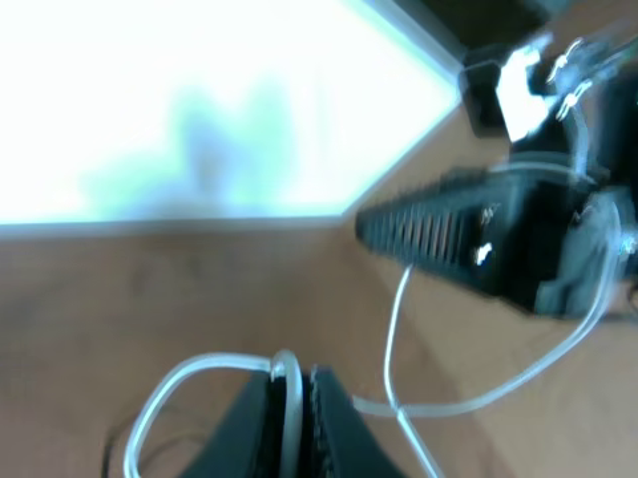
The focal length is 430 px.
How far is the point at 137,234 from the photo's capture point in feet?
1.798

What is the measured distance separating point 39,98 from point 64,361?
0.766 feet

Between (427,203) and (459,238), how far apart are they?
0.025 meters

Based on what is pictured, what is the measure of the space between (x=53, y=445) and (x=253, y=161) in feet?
1.254

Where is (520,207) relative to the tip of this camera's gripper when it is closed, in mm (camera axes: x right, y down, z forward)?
(112, -50, 138)

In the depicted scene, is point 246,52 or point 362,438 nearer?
point 362,438

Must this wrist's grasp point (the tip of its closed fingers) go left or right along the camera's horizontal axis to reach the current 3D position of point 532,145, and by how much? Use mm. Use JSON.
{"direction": "right", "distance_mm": 120}

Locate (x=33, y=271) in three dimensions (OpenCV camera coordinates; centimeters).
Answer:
(-28.9, 3.3, 41.7)

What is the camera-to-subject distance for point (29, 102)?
0.321 metres

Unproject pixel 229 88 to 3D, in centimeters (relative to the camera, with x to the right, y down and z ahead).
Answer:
(-9.1, -15.3, 43.2)

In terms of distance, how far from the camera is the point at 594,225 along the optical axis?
222mm

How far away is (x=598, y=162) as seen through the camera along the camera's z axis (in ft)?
0.868

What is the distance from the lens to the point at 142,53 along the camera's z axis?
0.343 m

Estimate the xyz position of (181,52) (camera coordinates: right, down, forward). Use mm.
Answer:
(-119, -161, 365)

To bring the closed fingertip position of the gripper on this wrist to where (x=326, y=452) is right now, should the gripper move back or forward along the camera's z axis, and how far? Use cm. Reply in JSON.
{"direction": "back", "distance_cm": 3.1}

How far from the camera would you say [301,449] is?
0.078 meters

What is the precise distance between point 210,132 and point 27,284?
243 mm

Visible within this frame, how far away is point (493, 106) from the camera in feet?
0.807

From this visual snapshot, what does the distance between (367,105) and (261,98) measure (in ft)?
0.652

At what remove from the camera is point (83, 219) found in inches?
18.67

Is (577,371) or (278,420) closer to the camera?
(278,420)

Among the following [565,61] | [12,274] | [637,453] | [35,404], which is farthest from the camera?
[637,453]

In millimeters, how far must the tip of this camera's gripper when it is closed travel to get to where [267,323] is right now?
529

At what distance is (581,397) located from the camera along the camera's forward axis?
29.75 inches

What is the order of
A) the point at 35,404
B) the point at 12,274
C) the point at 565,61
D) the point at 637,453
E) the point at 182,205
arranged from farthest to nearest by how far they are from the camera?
the point at 637,453 → the point at 182,205 → the point at 12,274 → the point at 35,404 → the point at 565,61

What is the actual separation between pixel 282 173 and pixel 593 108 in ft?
1.442

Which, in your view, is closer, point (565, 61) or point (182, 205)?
point (565, 61)
